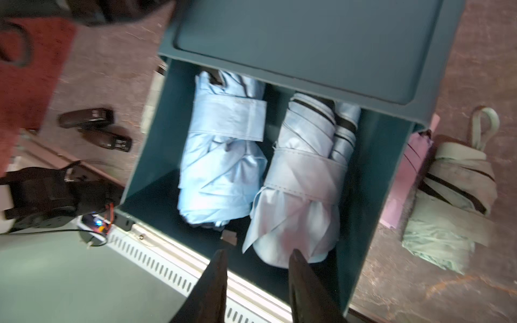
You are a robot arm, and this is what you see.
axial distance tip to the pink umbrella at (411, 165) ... 17.1 centimetres
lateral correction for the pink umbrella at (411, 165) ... right
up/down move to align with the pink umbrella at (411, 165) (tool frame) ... 3.9 centimetres down
